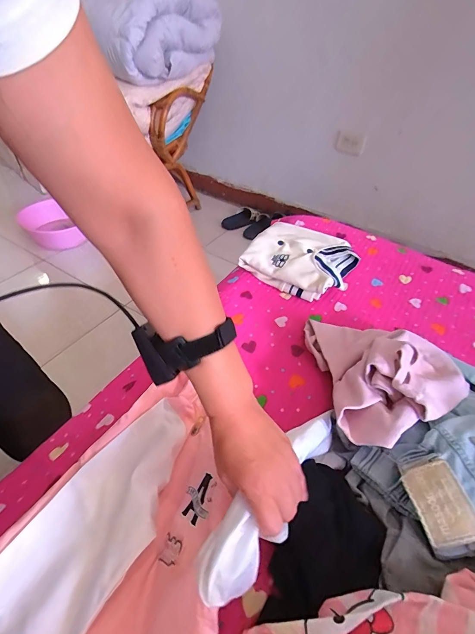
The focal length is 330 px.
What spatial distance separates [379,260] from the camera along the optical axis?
94.0 centimetres

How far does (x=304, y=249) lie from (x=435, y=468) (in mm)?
592

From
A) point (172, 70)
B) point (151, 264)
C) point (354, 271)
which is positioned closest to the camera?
point (151, 264)

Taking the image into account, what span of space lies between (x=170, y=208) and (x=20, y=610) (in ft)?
1.567

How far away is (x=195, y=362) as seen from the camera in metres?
0.325

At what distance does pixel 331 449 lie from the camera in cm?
53.9

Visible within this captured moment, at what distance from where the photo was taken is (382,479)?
45.9cm

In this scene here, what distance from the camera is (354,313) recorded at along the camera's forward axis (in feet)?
2.646

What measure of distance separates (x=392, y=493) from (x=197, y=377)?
331 mm

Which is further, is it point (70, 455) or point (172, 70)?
point (172, 70)

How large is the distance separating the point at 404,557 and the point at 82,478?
1.384 feet

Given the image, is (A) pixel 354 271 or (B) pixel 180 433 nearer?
(B) pixel 180 433

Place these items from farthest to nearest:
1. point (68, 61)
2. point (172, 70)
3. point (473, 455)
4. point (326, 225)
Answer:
1. point (172, 70)
2. point (326, 225)
3. point (473, 455)
4. point (68, 61)

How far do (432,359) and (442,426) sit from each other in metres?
0.171

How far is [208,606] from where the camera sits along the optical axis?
0.953ft

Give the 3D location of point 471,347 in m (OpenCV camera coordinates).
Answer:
(0.534, 0.070, 0.747)

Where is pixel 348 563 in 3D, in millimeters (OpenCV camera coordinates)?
(133, 297, 394)

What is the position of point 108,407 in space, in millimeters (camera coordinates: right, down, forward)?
(-244, 171, 617)

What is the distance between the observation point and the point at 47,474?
1.662 feet

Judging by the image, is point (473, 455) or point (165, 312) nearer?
point (165, 312)

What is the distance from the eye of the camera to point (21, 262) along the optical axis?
5.220 ft

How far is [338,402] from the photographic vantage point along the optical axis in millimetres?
501

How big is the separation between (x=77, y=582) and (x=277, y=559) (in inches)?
9.60
